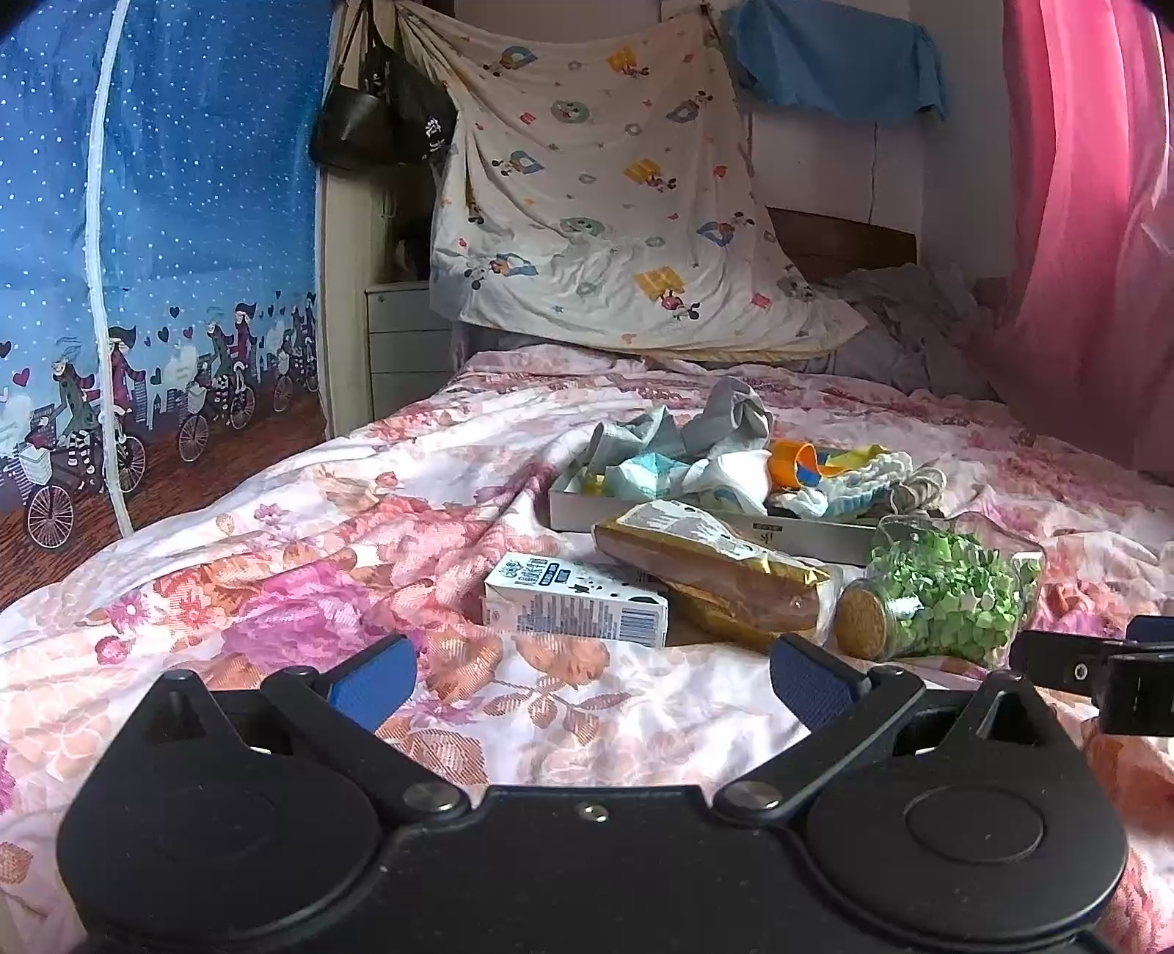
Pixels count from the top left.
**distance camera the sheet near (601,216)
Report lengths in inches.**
Approximately 53.6 inches.

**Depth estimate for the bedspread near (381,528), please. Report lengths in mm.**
Approximately 392 millimeters.

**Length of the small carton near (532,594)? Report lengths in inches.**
Approximately 4.2 inches.

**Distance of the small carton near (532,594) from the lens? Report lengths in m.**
Approximately 0.311 meters.

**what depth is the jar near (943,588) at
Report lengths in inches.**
Approximately 11.3 inches.

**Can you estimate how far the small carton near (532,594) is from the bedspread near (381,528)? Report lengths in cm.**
Approximately 15.3 centimeters.

